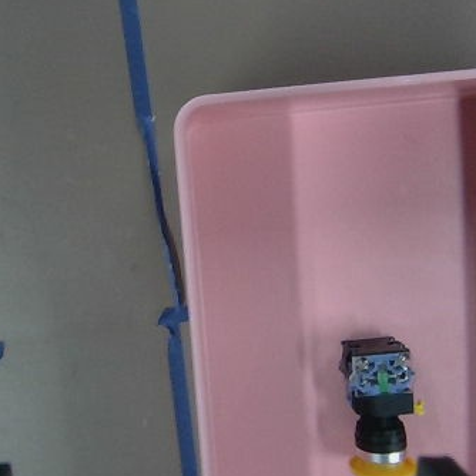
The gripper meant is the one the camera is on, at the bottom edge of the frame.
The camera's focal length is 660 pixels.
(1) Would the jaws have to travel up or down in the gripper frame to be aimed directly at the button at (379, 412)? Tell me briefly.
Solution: Shift down.
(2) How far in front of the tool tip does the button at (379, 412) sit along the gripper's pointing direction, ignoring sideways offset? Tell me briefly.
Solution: I'd say 20.2 centimeters.
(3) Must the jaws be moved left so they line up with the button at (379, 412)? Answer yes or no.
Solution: No.
